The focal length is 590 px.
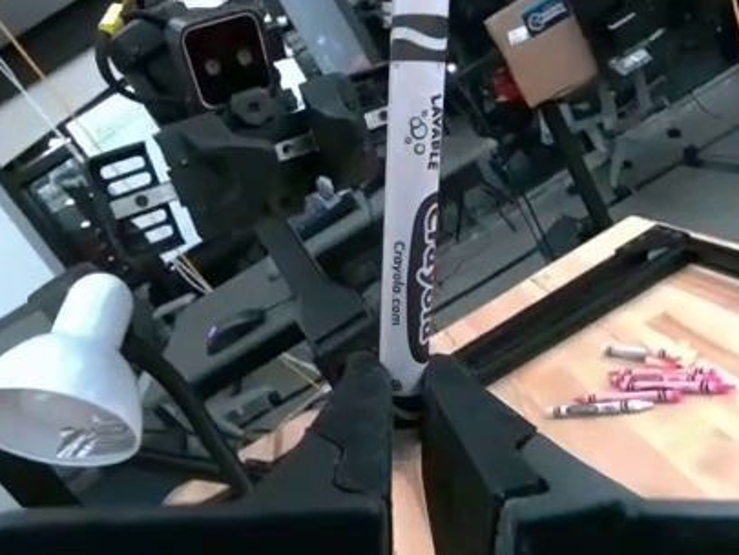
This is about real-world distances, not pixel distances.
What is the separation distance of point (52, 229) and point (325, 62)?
2773 mm

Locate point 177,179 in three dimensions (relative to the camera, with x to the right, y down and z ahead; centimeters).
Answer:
(-9.4, -4.8, 28.9)

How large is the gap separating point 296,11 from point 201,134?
1.076 m

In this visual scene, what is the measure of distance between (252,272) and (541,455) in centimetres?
142.8

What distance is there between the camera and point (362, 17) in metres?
1.020

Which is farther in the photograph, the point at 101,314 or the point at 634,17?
the point at 634,17

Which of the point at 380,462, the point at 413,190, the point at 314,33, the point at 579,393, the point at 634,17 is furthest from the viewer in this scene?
the point at 634,17

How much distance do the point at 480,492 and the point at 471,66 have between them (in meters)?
3.515

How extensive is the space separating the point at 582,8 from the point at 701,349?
1851 mm

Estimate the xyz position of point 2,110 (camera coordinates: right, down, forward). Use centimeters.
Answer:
(-201.2, -91.6, 318.2)

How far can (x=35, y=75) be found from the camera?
10.130 ft

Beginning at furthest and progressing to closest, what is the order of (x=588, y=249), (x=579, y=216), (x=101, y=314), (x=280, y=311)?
(x=579, y=216)
(x=280, y=311)
(x=588, y=249)
(x=101, y=314)

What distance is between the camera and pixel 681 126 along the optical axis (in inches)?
134.55

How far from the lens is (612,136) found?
3233 millimetres

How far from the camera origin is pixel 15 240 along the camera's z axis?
10.571ft

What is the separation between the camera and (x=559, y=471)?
6.4cm

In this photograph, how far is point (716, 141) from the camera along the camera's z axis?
3.058 m

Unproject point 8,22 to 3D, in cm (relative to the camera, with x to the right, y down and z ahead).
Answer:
(-186.4, -131.3, 299.1)

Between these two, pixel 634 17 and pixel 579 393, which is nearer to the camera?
pixel 579 393

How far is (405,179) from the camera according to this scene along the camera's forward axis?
0.095m

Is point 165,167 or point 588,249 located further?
point 588,249

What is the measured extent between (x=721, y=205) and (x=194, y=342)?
2285mm

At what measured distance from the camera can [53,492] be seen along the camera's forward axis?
0.616 metres
